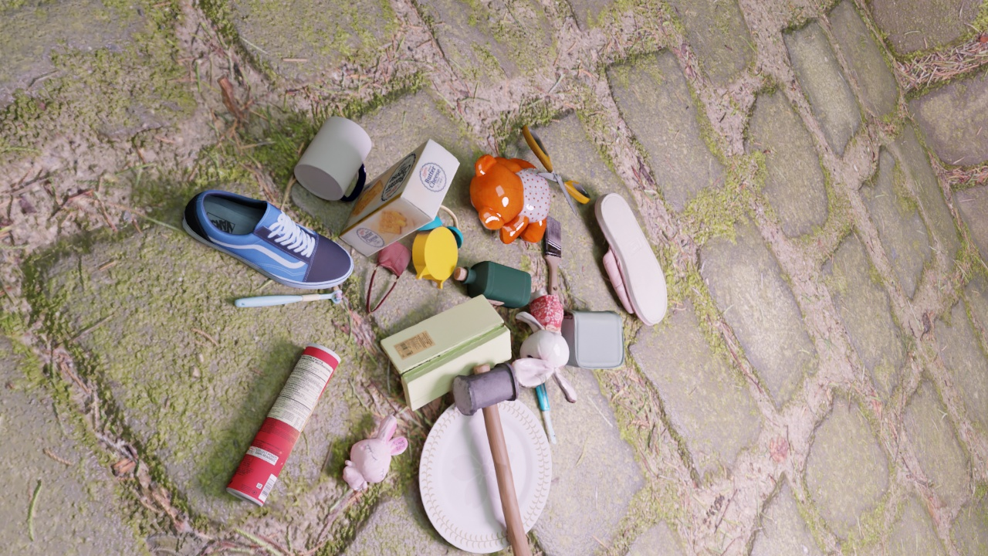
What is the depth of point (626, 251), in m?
1.36
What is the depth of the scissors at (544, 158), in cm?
130.4
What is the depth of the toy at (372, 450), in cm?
100.6
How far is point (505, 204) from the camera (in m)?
1.18
